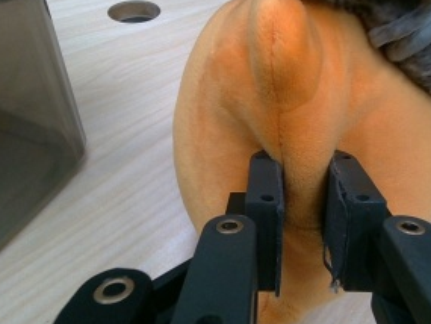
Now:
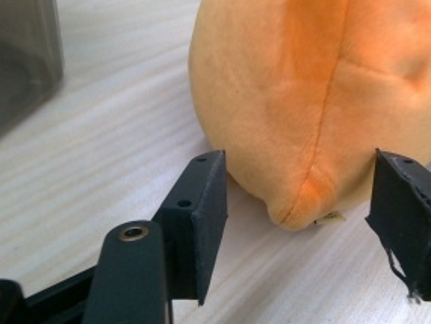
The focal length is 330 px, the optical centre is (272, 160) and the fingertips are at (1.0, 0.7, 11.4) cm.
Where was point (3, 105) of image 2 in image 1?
[36, 185]
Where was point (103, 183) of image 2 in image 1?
[122, 251]
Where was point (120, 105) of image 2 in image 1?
[136, 170]
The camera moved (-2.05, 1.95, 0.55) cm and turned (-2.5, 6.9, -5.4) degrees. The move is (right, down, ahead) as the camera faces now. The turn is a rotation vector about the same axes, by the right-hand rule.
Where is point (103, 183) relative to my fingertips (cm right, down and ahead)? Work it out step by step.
Same point in image 1: (122, 251)
Lens distortion: small
With the camera's turn undone = (122, 251) rotated by (2.5, -6.9, 5.4) degrees = (65, 224)
Disparity in y = 224 - 183 = 41 px
Pixels from centre = 224 - 160 = 64 px
Depth = (focal length × move down - pixels from centre × move ahead) / disparity = (330 × 1.95 - 64 × 0.55) / 41 = (643.5 - 35.2) / 41 = 608.3 / 41 = 14.8 cm
Right of the camera = (x - centre x) × depth / focal length = (103 - 272) × 14.8 / 330 = -7.6 cm
Down from the camera = (y - centre y) × depth / focal length = (183 - 160) × 14.8 / 330 = 1.0 cm
Offset = (right, down, depth) - fingertips = (-7.6, 1.0, 14.8) - (1.0, 0.7, 11.4) = (-8.6, 0.3, 3.4) cm
Between the fingers? no
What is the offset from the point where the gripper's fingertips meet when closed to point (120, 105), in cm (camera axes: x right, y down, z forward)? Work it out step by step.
Same point in image 1: (136, 170)
Lens distortion: small
With the camera's turn undone = (136, 170) rotated by (2.5, -6.9, 5.4) degrees = (87, 140)
Disparity in y = 140 - 105 = 35 px
Pixels from centre = 140 - 160 = -20 px
Depth = (focal length × move down - pixels from centre × move ahead) / disparity = (330 × 1.95 - (-20) × 0.55) / 35 = (643.5 - (-11)) / 35 = 654.5 / 35 = 18.7 cm
Right of the camera = (x - centre x) × depth / focal length = (120 - 272) × 18.7 / 330 = -8.6 cm
Down from the camera = (y - centre y) × depth / focal length = (105 - 160) × 18.7 / 330 = -3.1 cm
Offset = (right, down, depth) - fingertips = (-8.6, -3.1, 18.7) - (1.0, 0.7, 11.4) = (-9.6, -3.8, 7.3) cm
Between the fingers? no
